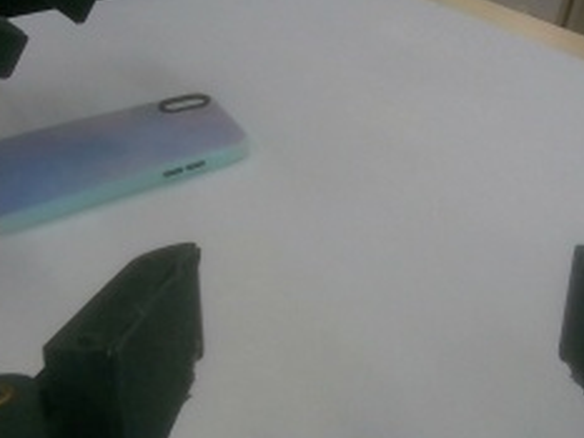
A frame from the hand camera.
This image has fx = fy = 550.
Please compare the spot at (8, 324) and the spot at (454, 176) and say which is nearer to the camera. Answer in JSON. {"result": "spot at (8, 324)"}
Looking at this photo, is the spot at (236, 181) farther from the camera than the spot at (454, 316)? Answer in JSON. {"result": true}
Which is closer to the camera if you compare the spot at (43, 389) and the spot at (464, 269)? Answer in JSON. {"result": "spot at (43, 389)"}
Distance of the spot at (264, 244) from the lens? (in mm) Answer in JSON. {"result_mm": 267}
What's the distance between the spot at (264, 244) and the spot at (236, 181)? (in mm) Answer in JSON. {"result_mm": 55}
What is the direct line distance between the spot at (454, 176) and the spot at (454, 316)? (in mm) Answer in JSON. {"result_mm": 104}
